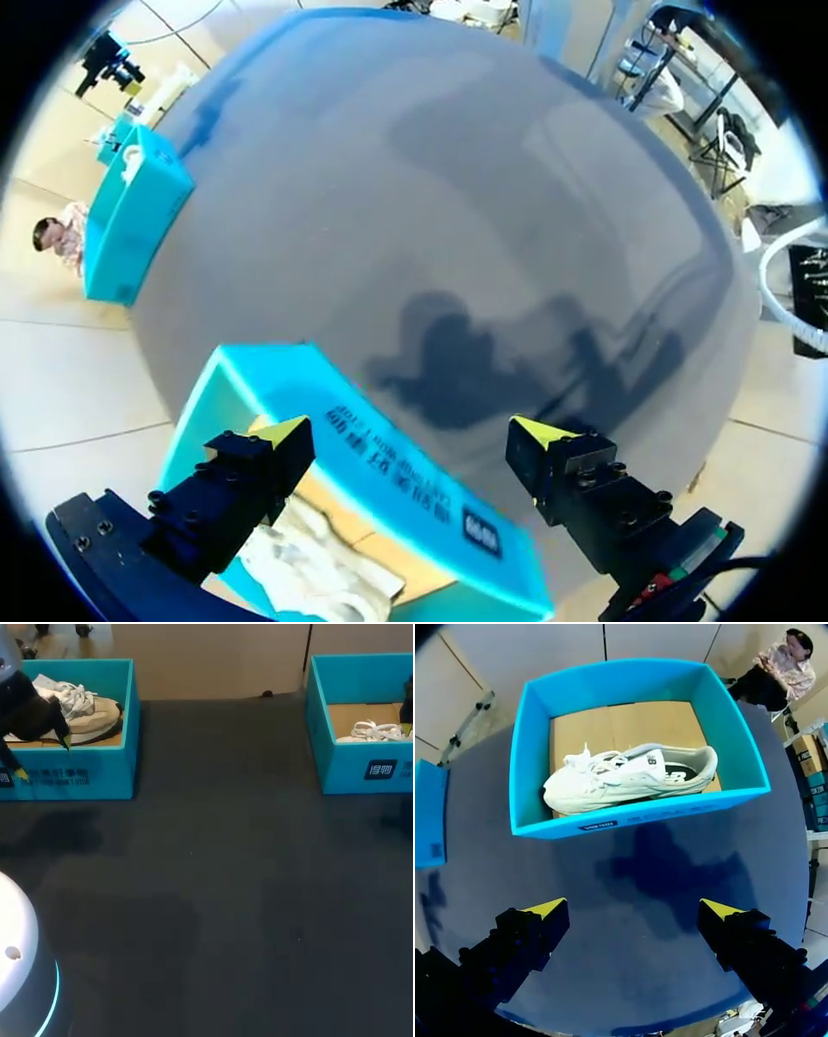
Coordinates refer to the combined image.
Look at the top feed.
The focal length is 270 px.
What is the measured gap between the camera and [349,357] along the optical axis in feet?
0.94

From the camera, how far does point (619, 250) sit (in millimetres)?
256

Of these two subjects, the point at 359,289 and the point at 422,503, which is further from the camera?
the point at 359,289

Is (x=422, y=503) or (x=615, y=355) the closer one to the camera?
(x=422, y=503)

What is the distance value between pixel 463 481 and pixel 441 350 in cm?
15.1

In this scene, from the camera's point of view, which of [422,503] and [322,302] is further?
[322,302]

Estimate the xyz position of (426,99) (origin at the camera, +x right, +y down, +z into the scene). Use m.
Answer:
(0.021, -0.311, 0.303)

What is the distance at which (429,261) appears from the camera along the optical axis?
0.28m

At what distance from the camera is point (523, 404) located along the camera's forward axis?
0.26 meters

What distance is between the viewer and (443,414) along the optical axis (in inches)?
10.59

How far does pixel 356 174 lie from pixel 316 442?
0.975 ft

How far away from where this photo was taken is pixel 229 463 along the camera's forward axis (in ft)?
0.20

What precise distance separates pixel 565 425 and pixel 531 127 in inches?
14.89

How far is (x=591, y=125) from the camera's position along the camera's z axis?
0.27 metres

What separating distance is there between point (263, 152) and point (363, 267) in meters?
0.28

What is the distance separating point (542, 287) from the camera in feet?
0.87

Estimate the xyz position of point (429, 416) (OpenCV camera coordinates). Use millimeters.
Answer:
(18, 103, 271)

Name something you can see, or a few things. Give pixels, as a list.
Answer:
- beige shoe (304,571)
